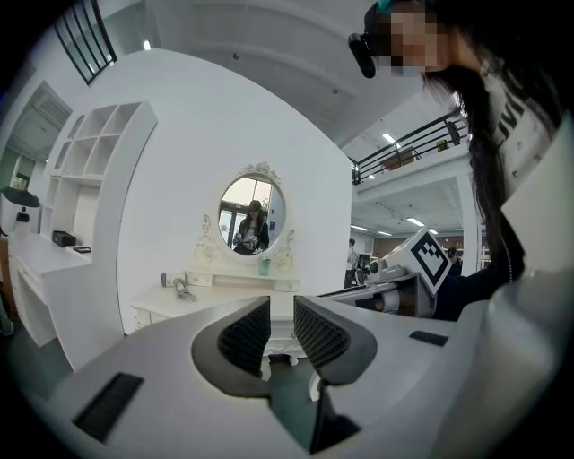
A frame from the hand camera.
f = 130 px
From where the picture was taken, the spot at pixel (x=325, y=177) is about 109.9 cm away.
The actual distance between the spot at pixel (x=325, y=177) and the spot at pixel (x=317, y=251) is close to 63.5 cm.
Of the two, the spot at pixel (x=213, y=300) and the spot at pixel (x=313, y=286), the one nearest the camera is the spot at pixel (x=213, y=300).
